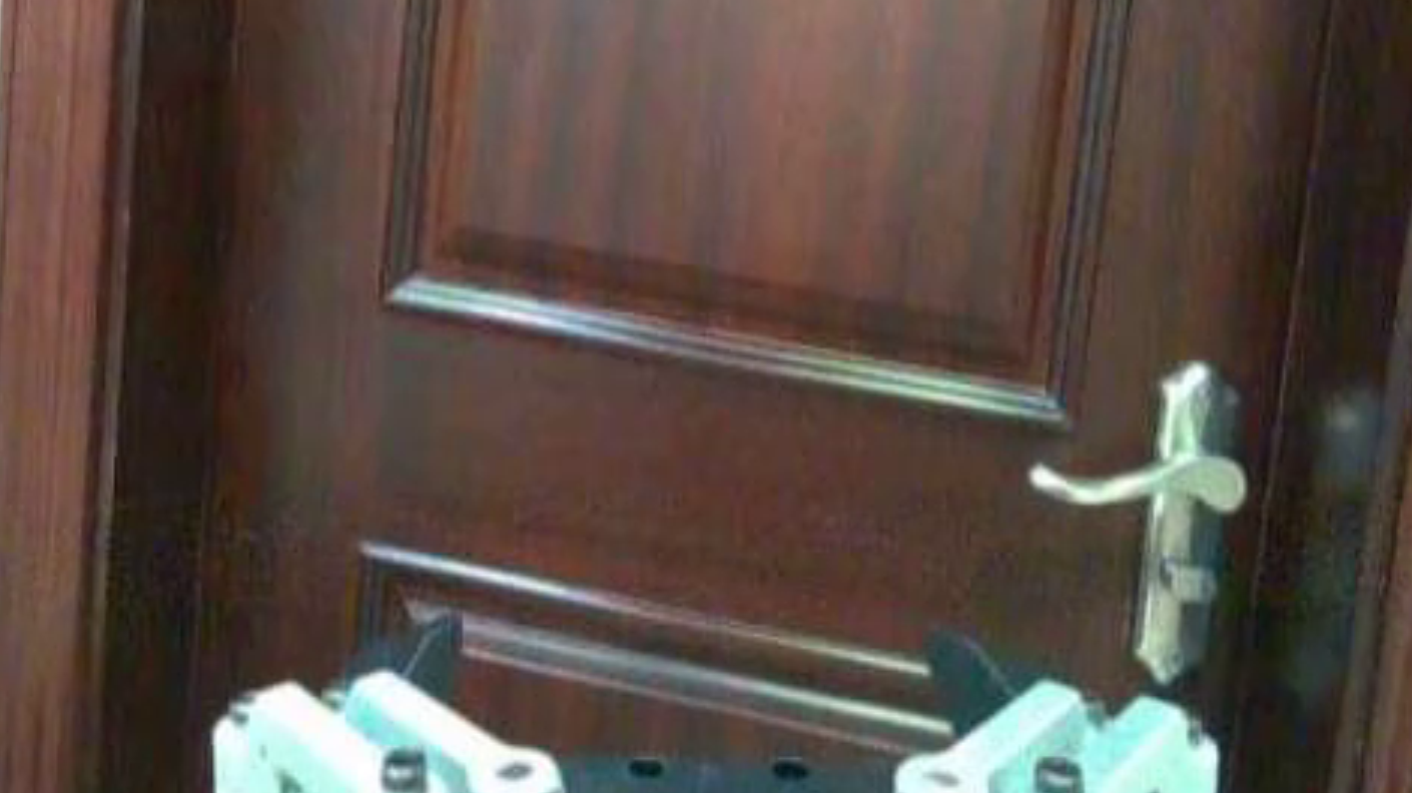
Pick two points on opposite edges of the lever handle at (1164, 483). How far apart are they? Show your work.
Actual span ≈ 11.5 cm
Opposite edges: (1031, 483), (1245, 483)
Apparent span = 1245 − 1031 = 214 px
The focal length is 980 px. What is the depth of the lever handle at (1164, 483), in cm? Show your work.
Distance from the camera = focal length × actual span / apparent span = 980 × 11.5 / 214 = 52.7 cm
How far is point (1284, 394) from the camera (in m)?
0.560
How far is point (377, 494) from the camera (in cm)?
63.2
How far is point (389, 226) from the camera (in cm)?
62.9
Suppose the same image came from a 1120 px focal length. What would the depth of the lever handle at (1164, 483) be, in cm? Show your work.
Distance from the camera = focal length × actual span / apparent span = 1120 × 11.5 / 214 = 60.2 cm
